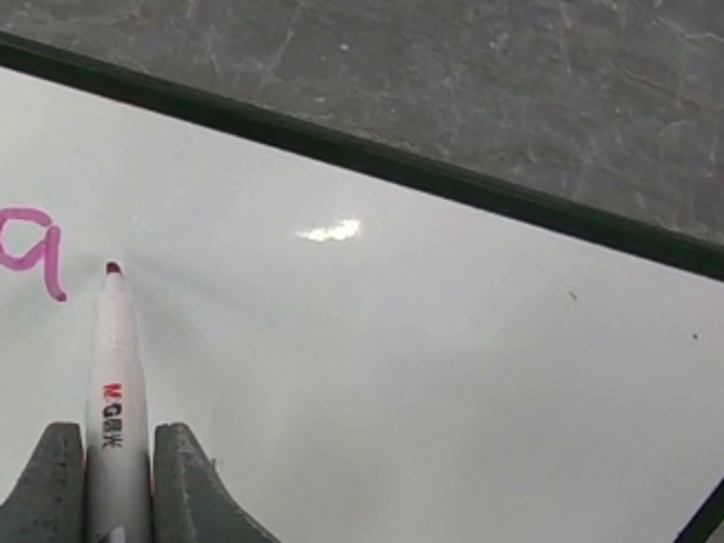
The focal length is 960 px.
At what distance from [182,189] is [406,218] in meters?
0.04

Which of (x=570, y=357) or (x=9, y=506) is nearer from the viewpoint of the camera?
(x=9, y=506)

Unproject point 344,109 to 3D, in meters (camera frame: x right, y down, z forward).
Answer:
(-0.009, -0.065, 0.399)

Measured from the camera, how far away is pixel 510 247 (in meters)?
0.20

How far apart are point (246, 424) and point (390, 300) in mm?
45

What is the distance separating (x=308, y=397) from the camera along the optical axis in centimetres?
21.6

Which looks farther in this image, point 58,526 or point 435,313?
point 435,313

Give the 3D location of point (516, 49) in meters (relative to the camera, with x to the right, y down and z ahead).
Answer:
(0.061, -0.092, 0.432)

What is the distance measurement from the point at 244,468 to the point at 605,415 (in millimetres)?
80

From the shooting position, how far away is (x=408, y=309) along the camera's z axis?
20.8 centimetres

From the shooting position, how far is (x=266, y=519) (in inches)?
9.10

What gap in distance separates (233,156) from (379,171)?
0.03 meters

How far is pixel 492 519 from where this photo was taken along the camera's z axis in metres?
0.23

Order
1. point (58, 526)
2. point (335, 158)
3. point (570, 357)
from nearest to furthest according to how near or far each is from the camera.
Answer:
point (58, 526) < point (335, 158) < point (570, 357)

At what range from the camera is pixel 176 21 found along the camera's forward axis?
39.2 centimetres

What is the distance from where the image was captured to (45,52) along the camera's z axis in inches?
7.09

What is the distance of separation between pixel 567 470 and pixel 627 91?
251 mm

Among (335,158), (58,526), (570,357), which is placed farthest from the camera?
(570,357)

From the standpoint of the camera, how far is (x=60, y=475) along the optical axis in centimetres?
11.2

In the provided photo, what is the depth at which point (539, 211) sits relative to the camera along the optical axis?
19.8 cm

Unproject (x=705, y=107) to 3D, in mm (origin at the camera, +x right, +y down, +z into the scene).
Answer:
(138, -67, 448)

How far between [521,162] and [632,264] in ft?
0.70
